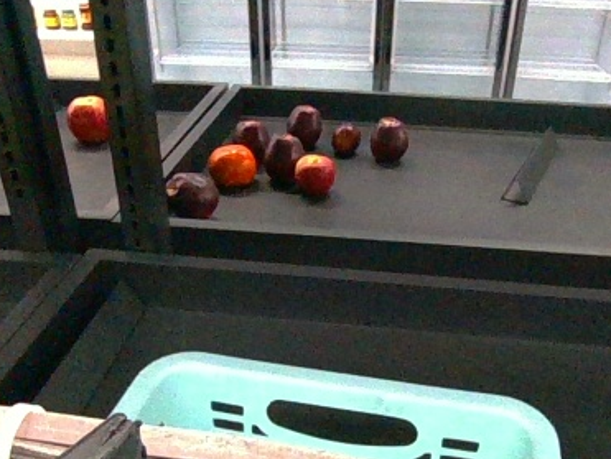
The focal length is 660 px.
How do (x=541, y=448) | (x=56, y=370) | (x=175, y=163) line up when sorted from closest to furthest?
1. (x=541, y=448)
2. (x=56, y=370)
3. (x=175, y=163)

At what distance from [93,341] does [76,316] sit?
0.147 feet

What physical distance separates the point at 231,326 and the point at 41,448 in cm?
57.4

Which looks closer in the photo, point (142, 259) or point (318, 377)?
point (318, 377)

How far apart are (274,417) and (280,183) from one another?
32.49 inches

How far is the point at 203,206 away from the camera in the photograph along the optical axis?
1.082m

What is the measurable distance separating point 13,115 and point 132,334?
0.969ft

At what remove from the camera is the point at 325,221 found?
44.49 inches

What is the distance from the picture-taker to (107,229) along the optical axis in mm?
941

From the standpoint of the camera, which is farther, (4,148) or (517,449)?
(4,148)

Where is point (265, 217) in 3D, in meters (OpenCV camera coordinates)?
(-0.066, -0.018, 1.145)

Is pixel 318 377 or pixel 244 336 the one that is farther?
pixel 244 336

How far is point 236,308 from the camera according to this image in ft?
2.801

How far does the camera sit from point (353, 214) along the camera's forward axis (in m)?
1.152

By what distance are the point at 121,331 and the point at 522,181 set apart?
80.5cm

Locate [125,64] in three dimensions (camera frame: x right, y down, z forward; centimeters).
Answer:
(-19.7, -18.0, 75.7)

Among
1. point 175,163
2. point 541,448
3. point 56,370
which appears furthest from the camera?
point 175,163

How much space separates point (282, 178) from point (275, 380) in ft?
2.725

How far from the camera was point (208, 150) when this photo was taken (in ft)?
4.337

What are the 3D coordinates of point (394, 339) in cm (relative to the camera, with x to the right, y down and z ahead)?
(11.1, 13.7, 80.3)

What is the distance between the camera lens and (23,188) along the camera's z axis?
0.857 metres

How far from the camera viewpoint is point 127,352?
791 millimetres

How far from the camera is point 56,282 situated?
814 millimetres
